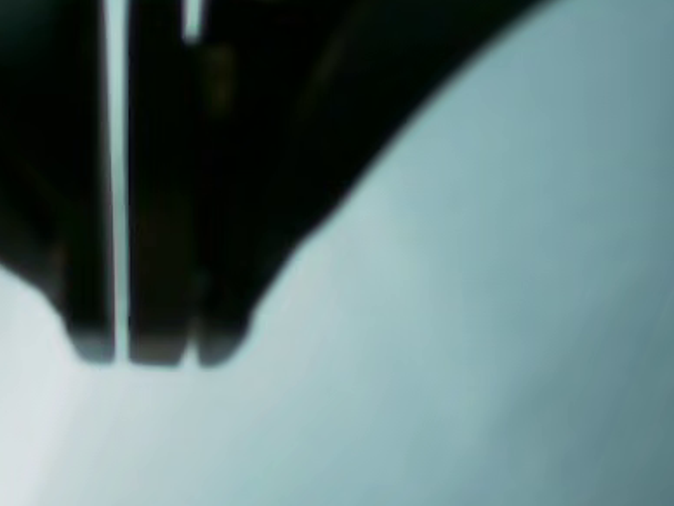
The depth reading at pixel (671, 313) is 14.5 centimetres.
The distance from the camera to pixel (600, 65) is 16.0 centimetres.
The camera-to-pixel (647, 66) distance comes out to 15.2 centimetres.
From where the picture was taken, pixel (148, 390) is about 33.6 centimetres away.
